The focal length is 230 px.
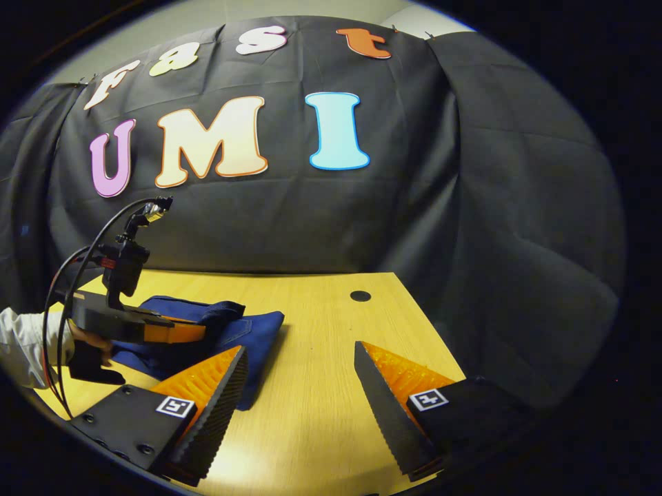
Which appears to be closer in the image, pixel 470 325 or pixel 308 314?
pixel 308 314

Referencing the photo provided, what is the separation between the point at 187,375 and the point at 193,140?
0.69 m

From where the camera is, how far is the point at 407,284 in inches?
29.43

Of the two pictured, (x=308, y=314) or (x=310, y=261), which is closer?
(x=308, y=314)

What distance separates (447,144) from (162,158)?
92.9 centimetres

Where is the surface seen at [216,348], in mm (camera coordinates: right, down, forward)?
(-185, 191, 294)

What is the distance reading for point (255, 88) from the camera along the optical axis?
18.77 inches

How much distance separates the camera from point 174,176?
1.676ft

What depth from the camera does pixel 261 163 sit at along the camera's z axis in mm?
555

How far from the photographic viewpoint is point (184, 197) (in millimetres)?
543

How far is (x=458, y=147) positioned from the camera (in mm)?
599

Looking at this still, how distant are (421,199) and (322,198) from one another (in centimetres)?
31.9

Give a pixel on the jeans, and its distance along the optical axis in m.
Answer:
(260,329), 0.348 m

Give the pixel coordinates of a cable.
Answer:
(76, 280)

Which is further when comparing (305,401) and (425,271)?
(425,271)

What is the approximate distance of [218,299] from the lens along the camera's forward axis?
525 mm

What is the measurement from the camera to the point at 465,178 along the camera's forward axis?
0.62m

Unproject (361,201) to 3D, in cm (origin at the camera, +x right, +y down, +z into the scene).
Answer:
(9.1, -15.1, 61.7)

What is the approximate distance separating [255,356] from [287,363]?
0.07 meters
